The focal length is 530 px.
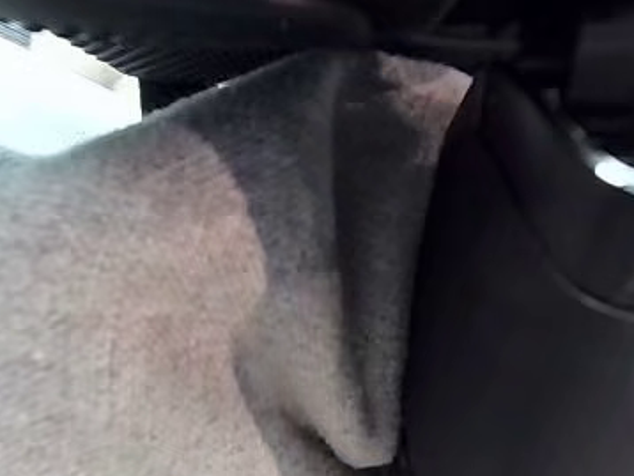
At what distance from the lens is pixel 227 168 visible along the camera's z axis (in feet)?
0.208

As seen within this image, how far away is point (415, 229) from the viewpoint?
0.066 meters

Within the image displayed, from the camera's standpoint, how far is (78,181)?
0.062m

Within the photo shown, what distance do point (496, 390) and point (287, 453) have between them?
0.033 meters

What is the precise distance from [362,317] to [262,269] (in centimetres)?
1.4

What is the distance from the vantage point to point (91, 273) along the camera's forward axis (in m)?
0.062

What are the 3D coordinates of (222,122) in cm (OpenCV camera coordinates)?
(-1.2, -1.4, 6.4)

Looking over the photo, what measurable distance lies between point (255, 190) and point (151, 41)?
0.022 metres

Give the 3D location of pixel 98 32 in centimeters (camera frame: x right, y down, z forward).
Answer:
(-2.6, -2.4, 6.2)

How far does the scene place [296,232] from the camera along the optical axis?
2.55 inches

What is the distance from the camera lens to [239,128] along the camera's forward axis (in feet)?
0.209

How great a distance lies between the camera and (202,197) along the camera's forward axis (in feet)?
0.205

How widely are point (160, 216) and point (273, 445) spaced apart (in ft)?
0.118

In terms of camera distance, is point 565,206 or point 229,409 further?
point 229,409

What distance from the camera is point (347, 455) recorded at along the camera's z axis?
0.076 metres

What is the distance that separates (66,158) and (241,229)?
0.023 m

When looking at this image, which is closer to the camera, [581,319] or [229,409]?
[581,319]

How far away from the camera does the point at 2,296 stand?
62 millimetres

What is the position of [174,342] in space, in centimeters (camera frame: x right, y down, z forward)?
(-1.7, 1.3, 6.5)

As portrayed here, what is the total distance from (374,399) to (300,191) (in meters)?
0.030
